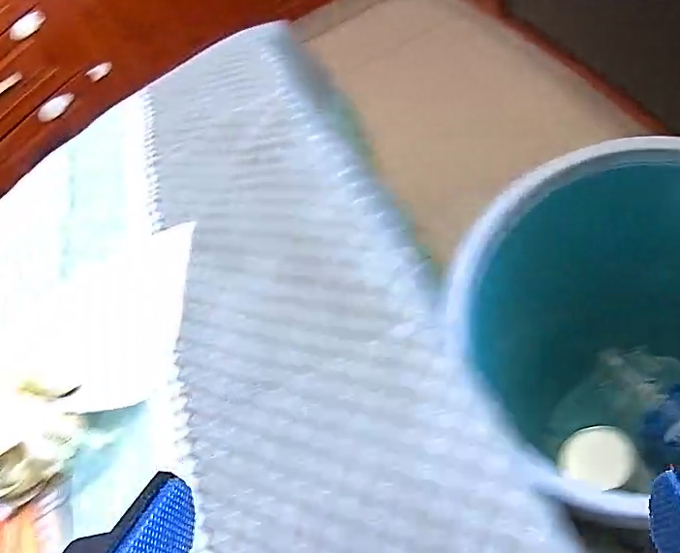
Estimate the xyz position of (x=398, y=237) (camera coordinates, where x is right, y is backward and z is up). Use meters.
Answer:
(0.030, -0.311, 0.020)

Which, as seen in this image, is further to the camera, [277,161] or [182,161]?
[182,161]

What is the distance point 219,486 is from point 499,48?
1133 mm

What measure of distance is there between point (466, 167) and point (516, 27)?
30.3cm

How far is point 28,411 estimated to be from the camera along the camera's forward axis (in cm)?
28.9

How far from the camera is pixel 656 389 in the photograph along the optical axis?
42.4 cm

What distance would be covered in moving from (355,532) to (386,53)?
125.9 centimetres

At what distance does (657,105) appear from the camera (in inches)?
28.74

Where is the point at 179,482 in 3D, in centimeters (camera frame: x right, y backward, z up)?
(-3.2, -10.9, -4.0)

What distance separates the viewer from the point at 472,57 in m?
1.17

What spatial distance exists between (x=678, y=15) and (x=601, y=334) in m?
0.40

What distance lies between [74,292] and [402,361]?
10.37 inches

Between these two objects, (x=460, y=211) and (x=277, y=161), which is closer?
(x=277, y=161)

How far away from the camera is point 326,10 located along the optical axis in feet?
4.74

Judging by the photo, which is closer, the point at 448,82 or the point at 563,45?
the point at 563,45

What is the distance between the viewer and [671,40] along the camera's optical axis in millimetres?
601

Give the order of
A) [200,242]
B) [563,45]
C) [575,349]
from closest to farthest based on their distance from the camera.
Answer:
[200,242]
[575,349]
[563,45]

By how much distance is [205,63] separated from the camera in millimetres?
525

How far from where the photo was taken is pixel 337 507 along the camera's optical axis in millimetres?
225

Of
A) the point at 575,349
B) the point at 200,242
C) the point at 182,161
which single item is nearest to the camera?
the point at 200,242

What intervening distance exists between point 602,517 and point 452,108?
98.1cm

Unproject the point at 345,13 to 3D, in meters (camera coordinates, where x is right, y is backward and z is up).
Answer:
(-0.002, -1.458, 0.690)

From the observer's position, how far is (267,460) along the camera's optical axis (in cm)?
25.1
